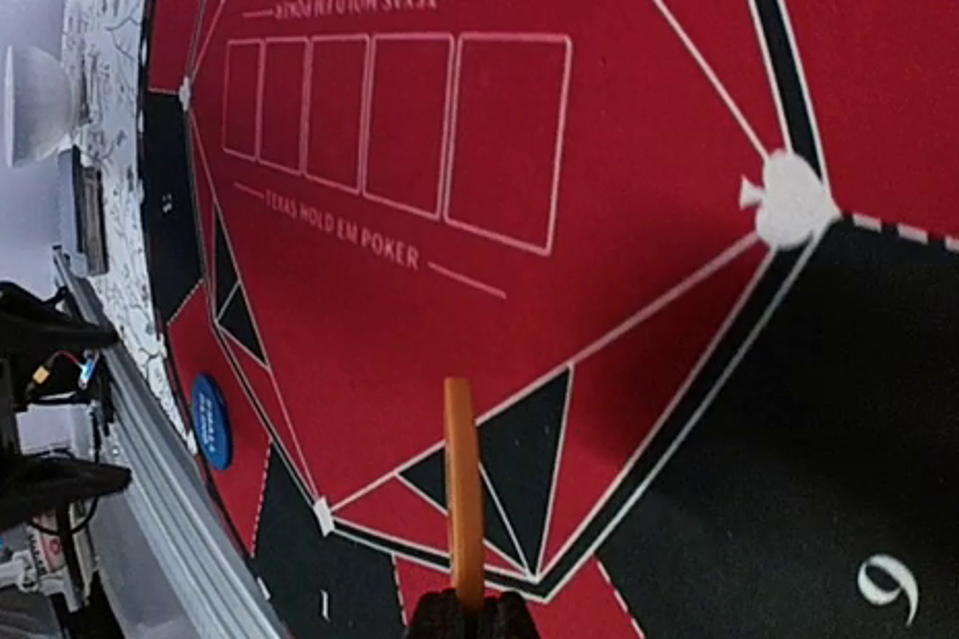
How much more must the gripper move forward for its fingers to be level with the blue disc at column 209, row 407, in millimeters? 196 millimeters.
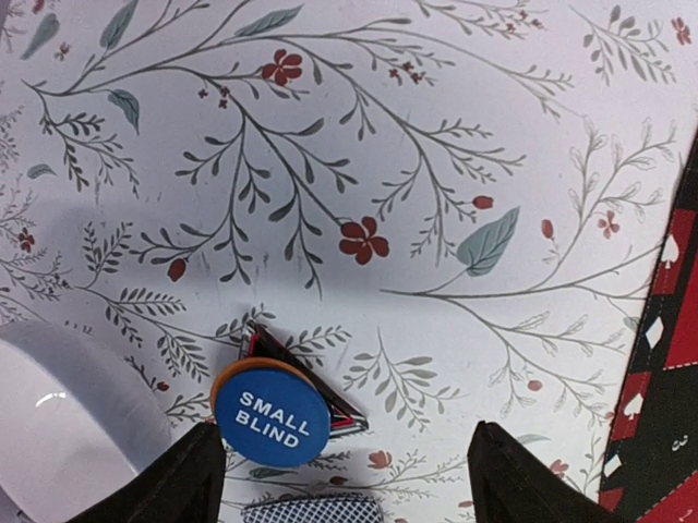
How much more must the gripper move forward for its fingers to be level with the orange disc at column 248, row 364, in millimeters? 44 millimeters.
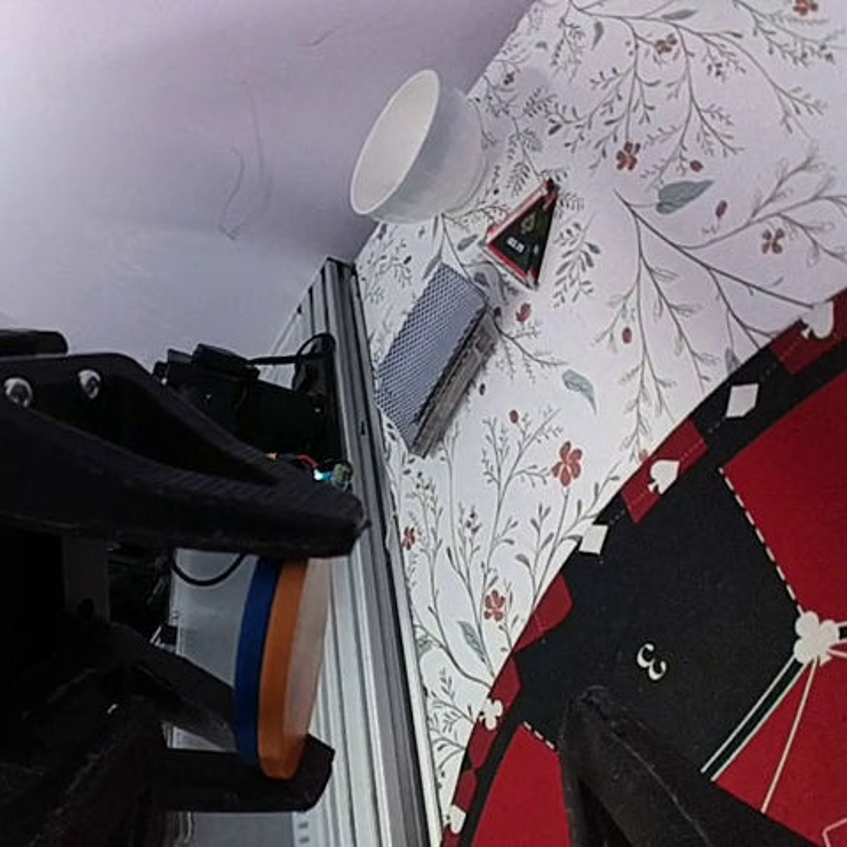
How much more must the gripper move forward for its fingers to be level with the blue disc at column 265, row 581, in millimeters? 8 millimeters.
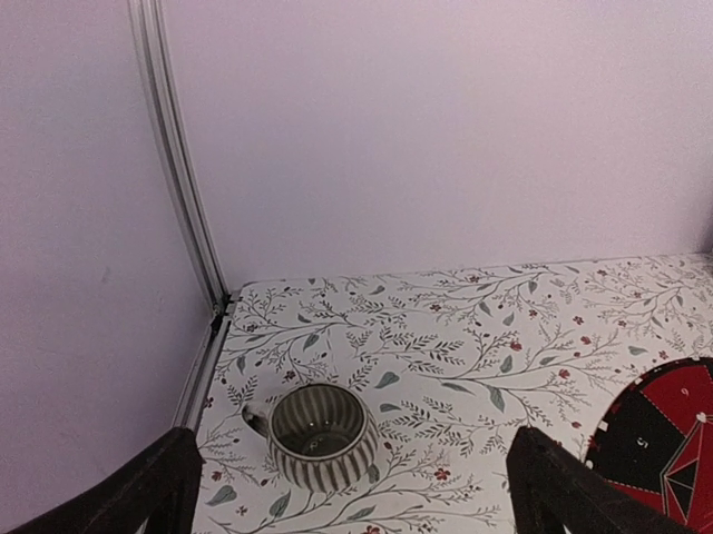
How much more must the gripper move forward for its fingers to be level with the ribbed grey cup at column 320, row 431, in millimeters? 186 millimeters.
